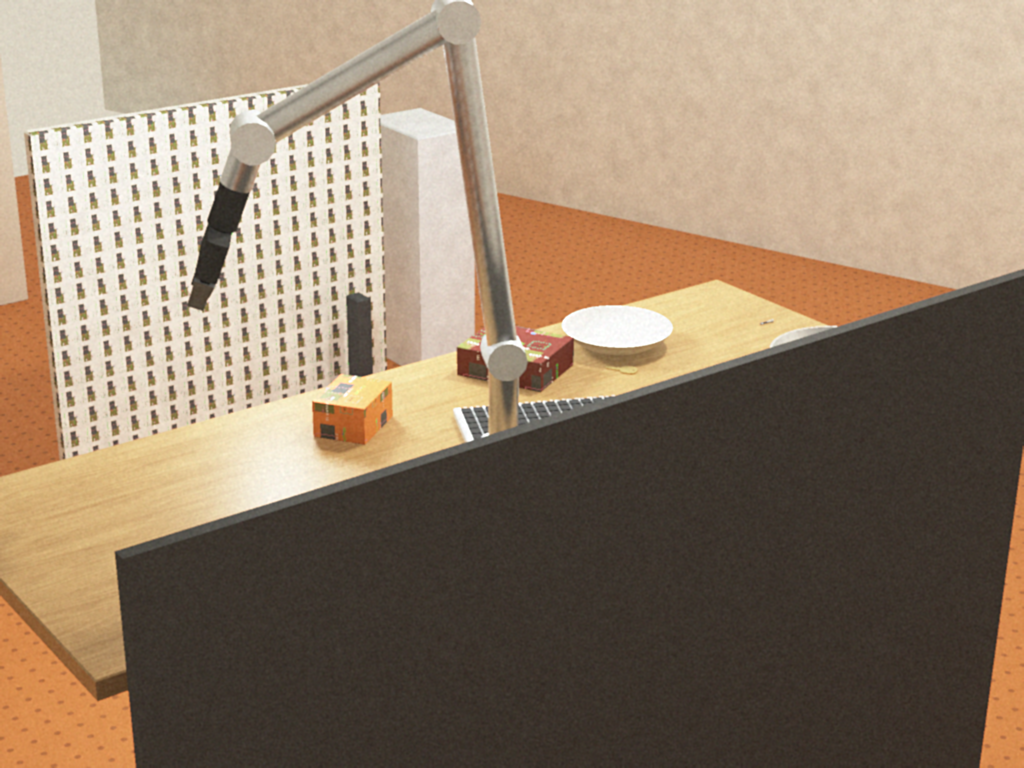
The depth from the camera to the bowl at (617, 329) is 3.03 metres.
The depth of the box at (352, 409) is 2.60 metres.
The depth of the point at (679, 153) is 6.29 metres.
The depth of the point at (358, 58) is 2.27 metres.
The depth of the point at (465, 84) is 2.31 metres.
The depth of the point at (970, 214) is 5.74 metres.
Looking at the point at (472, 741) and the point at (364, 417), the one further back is the point at (364, 417).
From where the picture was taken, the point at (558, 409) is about 2.70 metres away.
